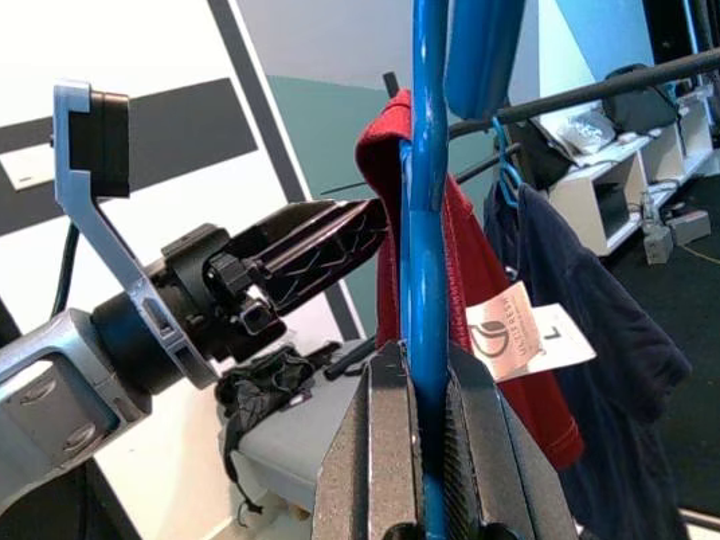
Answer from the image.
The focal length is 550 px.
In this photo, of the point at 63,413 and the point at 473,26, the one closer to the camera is the point at 473,26.
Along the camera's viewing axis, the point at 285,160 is 132cm out.
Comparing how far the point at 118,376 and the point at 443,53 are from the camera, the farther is the point at 118,376.
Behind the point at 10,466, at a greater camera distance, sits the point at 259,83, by 108cm.
